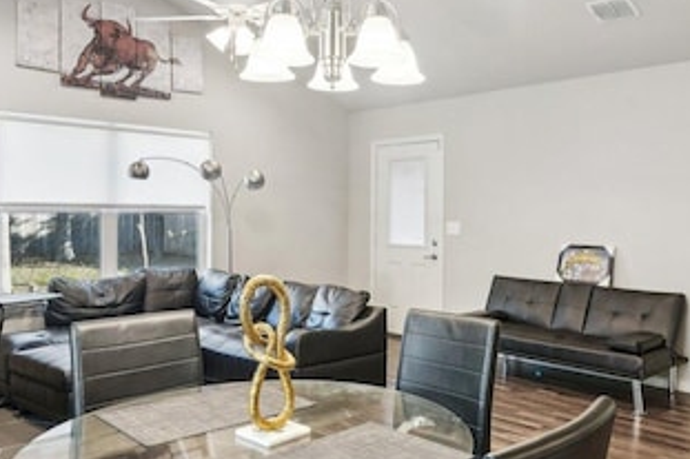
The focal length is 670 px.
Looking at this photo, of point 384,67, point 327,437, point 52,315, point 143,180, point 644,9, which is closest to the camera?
point 327,437

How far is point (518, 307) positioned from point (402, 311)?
183 centimetres

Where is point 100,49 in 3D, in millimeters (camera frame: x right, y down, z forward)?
(-2032, -1522, 5834)

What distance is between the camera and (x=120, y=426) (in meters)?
1.98

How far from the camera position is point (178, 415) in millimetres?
2060

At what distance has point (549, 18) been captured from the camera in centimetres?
474

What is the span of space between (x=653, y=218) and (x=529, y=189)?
1.17 metres

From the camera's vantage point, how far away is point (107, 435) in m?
1.93

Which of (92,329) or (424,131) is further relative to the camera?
(424,131)

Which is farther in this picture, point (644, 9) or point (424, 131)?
point (424, 131)

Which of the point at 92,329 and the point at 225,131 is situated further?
the point at 225,131

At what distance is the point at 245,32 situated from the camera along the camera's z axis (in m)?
2.73

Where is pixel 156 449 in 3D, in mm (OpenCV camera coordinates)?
(-480, 566, 1813)

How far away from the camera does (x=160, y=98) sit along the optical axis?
621 centimetres

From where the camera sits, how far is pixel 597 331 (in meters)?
5.01

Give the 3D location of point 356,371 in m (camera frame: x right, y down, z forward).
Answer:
(0.09, 0.95, 4.57)

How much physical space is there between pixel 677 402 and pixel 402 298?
3.14m

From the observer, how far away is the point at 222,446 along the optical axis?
1812 millimetres

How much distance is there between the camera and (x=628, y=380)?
4.53 metres

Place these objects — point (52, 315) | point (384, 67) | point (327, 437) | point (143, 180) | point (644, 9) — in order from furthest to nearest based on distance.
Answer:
1. point (143, 180)
2. point (52, 315)
3. point (644, 9)
4. point (384, 67)
5. point (327, 437)

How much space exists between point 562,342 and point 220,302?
2.66 m

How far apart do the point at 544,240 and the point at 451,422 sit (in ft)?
13.5

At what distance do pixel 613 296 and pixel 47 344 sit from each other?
4.05 m
